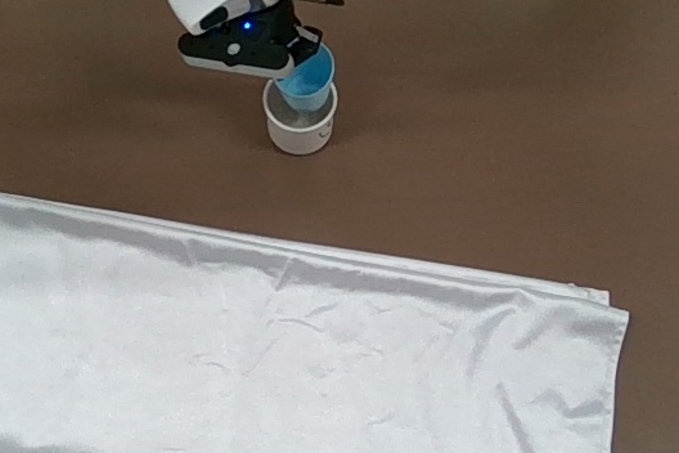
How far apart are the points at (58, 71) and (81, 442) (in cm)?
51.8
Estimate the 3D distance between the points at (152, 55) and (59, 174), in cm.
21.7
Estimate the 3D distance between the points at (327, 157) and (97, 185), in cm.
31.3
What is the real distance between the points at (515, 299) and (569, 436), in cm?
17.3
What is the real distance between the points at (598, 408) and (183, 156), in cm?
61.4
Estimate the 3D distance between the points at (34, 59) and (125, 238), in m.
0.311
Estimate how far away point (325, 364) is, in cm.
104.4
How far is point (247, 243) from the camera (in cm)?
108.5
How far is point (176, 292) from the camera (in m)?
1.084
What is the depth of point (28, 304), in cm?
108.5
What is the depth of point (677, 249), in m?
1.096
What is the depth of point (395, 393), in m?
1.031
